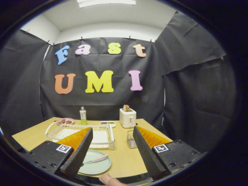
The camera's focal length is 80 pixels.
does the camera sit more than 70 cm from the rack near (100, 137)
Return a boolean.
false
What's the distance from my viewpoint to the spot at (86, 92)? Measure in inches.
36 in
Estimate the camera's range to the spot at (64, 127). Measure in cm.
51 cm
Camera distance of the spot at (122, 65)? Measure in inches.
41 in
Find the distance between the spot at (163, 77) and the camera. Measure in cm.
109 cm
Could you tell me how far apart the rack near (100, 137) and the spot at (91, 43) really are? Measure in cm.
131 cm
